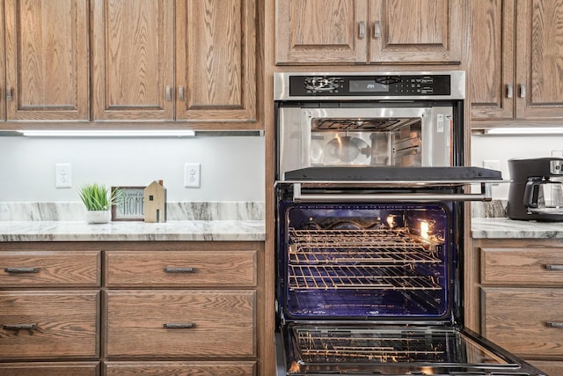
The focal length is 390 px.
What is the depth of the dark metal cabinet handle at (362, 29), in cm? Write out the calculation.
Edges: (361, 20), (361, 38)
Physical span ~ 7.2 cm
Span in the image = 38 - 20 = 18 px
Depth = focal length * physical span / span in the image = 390 * 7.2 / 18 = 156.0 cm
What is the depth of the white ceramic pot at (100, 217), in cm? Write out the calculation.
Edges: (86, 217), (111, 216)
Physical span ~ 12.7 cm
Span in the image = sqrt((111 - 86)**2 + (217 - 216)**2) = 25 px
Depth = focal length * physical span / span in the image = 390 * 12.7 / 25 = 198.1 cm
